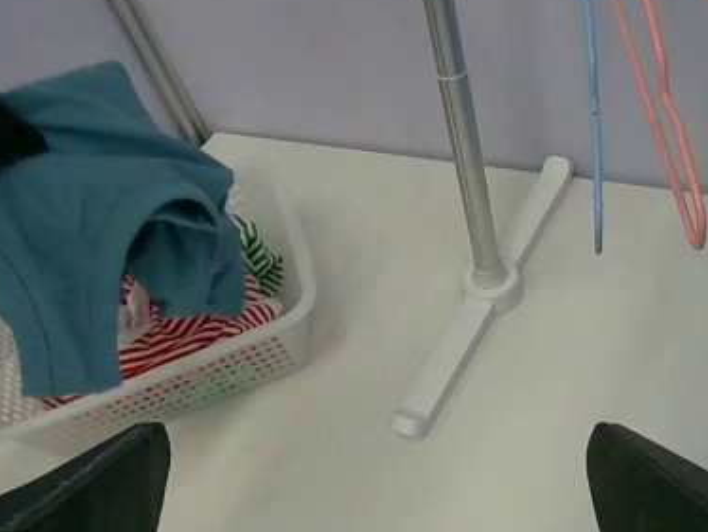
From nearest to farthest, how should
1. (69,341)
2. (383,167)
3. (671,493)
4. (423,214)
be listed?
(671,493) < (69,341) < (423,214) < (383,167)

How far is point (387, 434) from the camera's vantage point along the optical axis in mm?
663

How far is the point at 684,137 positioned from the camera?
2.347 feet

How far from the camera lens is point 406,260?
0.816 m

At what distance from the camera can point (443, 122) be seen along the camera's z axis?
34.74 inches

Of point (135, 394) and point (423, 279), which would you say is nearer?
point (135, 394)

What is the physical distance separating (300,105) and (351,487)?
53.9 cm

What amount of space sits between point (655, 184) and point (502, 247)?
0.603 feet

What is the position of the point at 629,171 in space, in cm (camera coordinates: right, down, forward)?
(29.5, -10.1, 79.5)

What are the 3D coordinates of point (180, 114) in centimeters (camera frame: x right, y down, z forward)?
(-24.8, -21.6, 110.4)

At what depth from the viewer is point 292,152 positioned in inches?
40.39

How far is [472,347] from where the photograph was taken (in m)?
0.691

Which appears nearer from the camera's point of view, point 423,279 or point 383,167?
point 423,279

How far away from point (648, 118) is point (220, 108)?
0.593 metres

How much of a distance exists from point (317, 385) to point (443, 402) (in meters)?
0.135

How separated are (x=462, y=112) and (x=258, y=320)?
26.5 cm

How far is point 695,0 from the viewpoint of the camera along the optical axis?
63.3 cm

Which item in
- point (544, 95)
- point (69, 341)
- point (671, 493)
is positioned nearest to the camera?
point (671, 493)

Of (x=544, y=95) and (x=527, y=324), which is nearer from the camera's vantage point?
(x=527, y=324)

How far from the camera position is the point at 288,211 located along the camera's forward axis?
765mm

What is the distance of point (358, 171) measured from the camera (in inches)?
37.51

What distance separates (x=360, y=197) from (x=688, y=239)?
37.7cm

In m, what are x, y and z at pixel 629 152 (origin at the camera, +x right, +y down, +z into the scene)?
(0.288, -0.118, 0.777)
